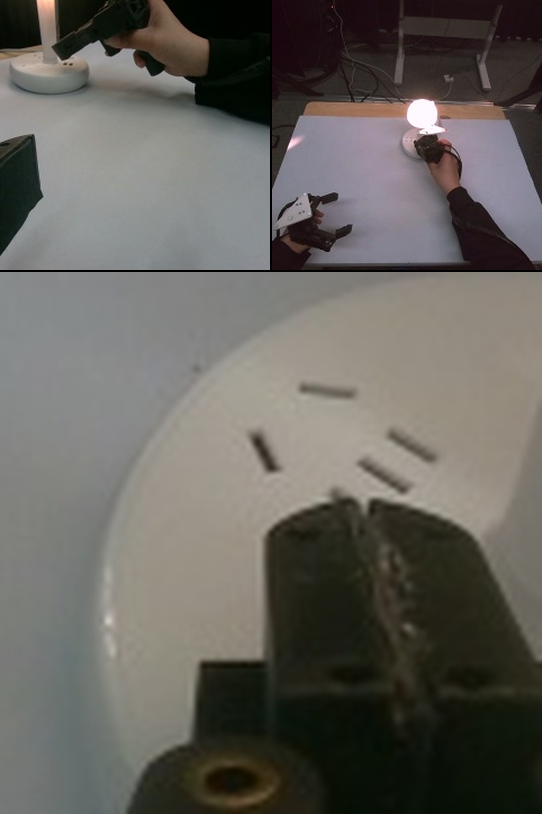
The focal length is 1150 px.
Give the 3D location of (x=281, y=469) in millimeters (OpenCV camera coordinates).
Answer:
(1, -10, 148)

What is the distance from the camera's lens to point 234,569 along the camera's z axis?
0.139m

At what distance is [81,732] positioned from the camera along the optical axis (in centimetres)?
15.8

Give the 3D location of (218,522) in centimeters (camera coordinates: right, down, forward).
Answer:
(-0.7, -0.3, 14.3)

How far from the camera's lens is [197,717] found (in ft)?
0.290

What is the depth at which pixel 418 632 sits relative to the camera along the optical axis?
83mm

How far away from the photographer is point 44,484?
181 mm

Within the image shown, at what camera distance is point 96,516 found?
178 millimetres

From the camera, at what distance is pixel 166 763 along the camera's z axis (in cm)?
7.3

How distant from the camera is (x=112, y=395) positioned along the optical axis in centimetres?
19.3

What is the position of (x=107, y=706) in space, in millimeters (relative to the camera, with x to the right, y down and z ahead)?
(-19, 19, 130)

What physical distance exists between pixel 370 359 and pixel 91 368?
5.8cm

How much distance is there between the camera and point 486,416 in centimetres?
15.4

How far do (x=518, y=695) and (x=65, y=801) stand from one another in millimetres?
91
